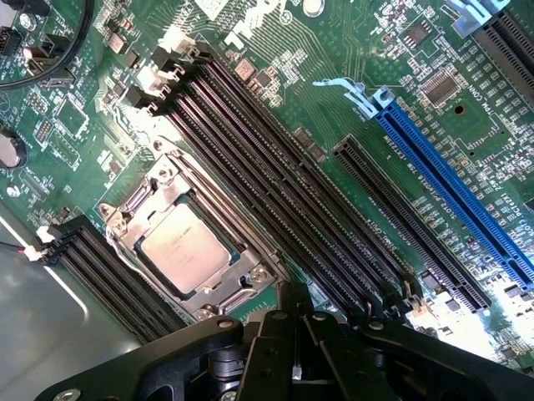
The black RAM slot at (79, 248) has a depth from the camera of 20cm.
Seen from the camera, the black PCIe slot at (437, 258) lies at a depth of 13cm.
